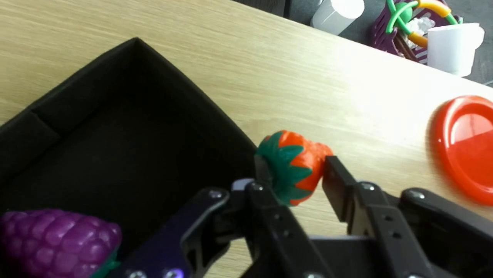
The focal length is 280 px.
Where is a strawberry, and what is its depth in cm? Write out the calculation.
Pixel: (304, 153)
Endpoints: (256, 151), (318, 182)
Size in pixels = √((318 - 256)² + (182 - 151)²) = 69 px
True size ≈ 4.0 cm
Depth = focal length · true size / size in pixels = 280 · 4.0 / 69 = 16.2 cm
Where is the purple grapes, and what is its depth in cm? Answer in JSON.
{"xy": [58, 241], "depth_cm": 15.7}
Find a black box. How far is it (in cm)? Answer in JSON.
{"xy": [181, 77], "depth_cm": 19.7}
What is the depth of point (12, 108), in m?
0.22
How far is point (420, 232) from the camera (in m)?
0.12
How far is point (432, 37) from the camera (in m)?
0.54
